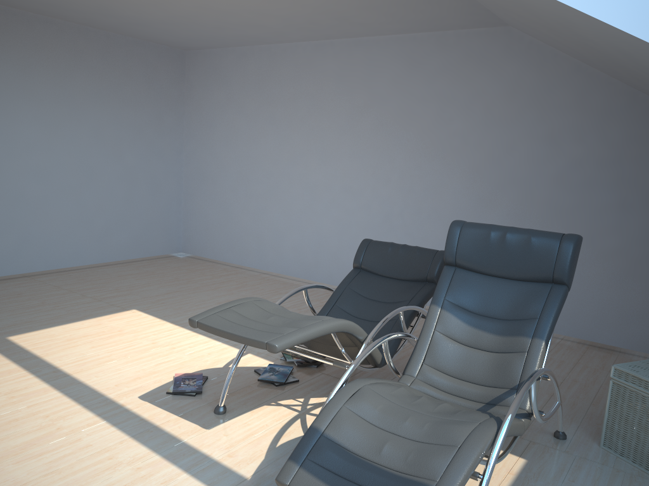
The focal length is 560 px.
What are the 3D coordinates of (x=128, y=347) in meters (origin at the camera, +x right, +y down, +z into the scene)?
(-1.55, 0.82, 4.45)

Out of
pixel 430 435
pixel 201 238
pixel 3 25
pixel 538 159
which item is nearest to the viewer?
pixel 430 435

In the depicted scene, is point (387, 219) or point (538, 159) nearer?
point (538, 159)

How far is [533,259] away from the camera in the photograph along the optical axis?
313 centimetres

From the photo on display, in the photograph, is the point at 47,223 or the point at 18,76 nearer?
the point at 18,76

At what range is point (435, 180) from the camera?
5.98 m

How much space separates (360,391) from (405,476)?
515 mm

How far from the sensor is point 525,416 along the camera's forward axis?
8.91 ft

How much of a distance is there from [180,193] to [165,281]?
192 centimetres

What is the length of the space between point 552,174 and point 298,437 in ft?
11.7

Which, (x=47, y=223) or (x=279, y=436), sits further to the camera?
(x=47, y=223)

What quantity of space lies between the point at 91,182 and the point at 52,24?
6.06ft

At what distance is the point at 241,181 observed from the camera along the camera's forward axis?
756cm

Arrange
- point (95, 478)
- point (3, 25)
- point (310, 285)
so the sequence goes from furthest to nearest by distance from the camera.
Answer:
1. point (3, 25)
2. point (310, 285)
3. point (95, 478)

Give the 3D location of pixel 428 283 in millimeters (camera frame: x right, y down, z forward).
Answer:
(756, 296, 4076)

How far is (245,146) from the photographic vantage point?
7459 mm

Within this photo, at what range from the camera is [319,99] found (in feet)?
22.1

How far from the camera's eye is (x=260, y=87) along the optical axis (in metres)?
7.22

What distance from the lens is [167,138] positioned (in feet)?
25.8

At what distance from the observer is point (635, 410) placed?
3114 millimetres

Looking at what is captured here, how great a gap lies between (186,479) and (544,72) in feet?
15.2

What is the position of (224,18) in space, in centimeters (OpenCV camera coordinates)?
(-104, -233, 584)

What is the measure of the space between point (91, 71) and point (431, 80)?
160 inches
